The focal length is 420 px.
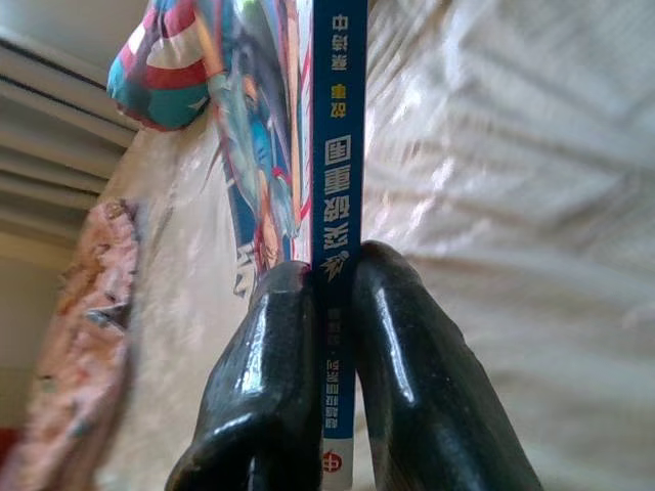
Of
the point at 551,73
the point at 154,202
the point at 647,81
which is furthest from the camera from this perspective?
the point at 154,202

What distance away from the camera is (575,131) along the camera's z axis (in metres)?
0.249

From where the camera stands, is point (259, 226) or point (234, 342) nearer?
point (234, 342)

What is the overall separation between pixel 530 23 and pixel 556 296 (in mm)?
214

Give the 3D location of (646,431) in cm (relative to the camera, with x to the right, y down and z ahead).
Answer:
(14.2, 8.3, 18.0)

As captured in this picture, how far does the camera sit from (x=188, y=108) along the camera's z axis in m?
0.879

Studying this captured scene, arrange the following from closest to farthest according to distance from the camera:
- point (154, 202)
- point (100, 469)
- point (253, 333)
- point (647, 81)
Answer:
point (253, 333) < point (647, 81) < point (100, 469) < point (154, 202)

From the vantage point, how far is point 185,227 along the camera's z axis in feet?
2.484

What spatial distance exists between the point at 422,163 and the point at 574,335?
0.179 metres

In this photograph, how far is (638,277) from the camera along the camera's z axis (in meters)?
0.202

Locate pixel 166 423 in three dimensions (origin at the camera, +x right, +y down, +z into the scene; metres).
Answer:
(-0.221, 0.249, 0.562)

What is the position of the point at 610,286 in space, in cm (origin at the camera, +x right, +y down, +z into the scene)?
(14.7, 2.2, 20.9)

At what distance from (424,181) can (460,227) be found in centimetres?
6.1

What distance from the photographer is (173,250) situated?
76.9cm

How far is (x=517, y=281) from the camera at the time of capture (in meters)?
0.246

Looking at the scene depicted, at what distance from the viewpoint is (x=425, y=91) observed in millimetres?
376

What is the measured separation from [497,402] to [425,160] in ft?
0.975

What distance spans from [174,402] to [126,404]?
0.614 feet

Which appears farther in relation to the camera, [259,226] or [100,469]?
[100,469]

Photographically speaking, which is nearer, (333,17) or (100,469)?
(333,17)

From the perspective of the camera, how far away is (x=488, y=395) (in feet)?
0.200

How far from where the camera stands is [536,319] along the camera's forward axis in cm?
23.1
